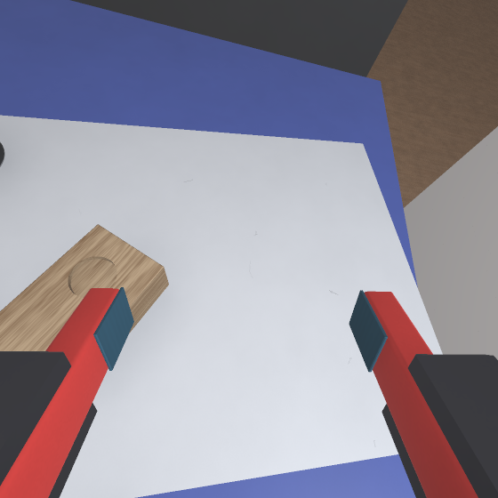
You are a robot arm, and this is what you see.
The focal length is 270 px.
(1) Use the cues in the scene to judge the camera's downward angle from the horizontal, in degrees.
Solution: 61
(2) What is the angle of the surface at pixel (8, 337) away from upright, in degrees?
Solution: 90
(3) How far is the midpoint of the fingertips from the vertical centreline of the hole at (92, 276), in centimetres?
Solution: 9.5
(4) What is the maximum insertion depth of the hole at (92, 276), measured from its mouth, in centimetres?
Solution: 0.5
